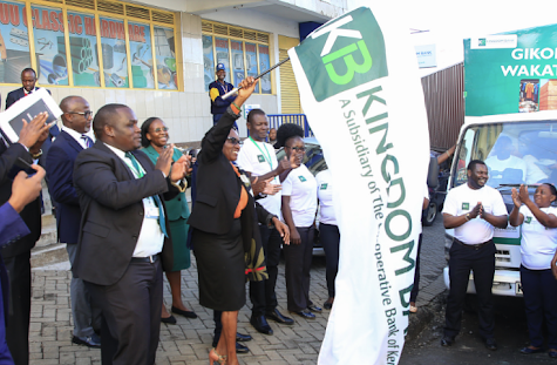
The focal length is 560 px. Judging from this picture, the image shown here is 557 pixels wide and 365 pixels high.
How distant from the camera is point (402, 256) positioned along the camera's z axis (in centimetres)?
303

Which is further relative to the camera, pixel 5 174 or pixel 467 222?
pixel 467 222

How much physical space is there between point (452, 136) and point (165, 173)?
8.77 m

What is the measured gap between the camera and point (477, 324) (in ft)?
19.8

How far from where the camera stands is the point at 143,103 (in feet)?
38.9

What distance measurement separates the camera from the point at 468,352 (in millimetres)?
5260

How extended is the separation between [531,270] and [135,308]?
3.66m

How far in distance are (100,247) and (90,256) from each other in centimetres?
7

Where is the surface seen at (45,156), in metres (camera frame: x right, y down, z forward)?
(-1.89, -0.21, 4.66)

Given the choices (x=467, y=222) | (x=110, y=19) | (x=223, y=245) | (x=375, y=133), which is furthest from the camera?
(x=110, y=19)

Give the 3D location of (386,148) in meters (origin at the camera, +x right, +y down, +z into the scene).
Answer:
(0.59, -0.19, 3.06)

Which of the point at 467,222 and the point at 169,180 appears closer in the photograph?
the point at 169,180

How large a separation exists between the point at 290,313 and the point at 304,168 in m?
1.53

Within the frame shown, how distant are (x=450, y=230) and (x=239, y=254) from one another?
2.43 metres

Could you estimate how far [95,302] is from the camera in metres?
3.34

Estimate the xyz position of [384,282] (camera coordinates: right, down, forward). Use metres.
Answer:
(0.57, 0.54, 3.02)

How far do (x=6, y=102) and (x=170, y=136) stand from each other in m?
4.24

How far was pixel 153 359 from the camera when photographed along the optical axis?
3532 millimetres

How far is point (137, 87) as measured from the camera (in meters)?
12.0

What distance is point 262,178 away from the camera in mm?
4678

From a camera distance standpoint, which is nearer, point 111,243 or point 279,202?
point 111,243

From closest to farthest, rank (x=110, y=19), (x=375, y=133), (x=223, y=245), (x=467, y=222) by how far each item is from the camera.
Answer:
(x=375, y=133) → (x=223, y=245) → (x=467, y=222) → (x=110, y=19)

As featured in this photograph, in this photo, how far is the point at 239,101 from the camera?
3.60 m
